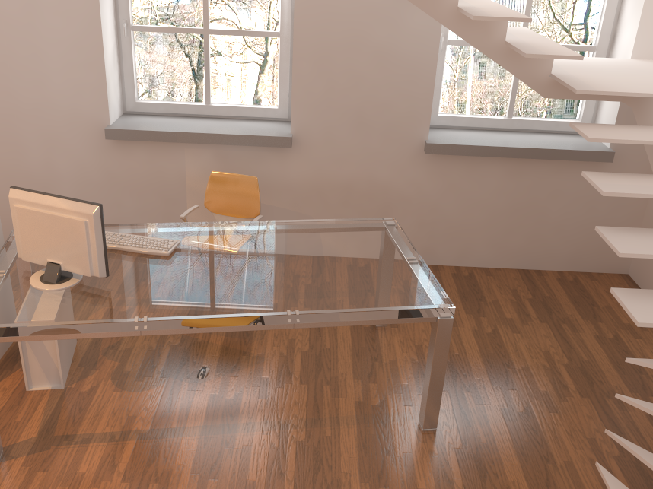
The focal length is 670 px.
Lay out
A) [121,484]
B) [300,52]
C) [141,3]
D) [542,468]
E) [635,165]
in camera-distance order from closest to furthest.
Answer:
[121,484] < [542,468] < [300,52] < [635,165] < [141,3]

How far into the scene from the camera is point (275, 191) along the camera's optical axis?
16.5ft

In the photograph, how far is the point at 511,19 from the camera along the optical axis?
3457 mm

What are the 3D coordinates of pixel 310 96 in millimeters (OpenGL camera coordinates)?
(-110, 1038, -4742)

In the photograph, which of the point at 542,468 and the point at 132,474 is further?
the point at 542,468

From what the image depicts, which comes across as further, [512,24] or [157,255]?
[512,24]

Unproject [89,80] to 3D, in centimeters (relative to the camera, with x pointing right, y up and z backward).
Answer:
(-166, 115, -469)

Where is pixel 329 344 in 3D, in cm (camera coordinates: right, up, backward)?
(2, -63, -422)

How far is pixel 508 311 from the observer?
4715mm

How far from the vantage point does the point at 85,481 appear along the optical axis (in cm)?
308

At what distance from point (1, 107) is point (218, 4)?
2.51 metres

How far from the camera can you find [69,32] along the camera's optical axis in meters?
4.55

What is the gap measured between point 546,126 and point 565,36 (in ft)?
6.33

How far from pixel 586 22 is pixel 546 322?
3450 millimetres

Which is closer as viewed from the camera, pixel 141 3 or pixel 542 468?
pixel 542 468

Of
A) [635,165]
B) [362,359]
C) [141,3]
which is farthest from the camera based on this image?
[141,3]

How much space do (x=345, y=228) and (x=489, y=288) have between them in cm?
154

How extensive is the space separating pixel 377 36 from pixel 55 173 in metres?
2.55

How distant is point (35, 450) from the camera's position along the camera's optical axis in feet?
10.6

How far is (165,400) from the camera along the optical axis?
3642 millimetres

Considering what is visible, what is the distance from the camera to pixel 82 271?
3188 millimetres

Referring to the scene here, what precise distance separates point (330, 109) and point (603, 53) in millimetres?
2031

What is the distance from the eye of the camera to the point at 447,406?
12.3 feet
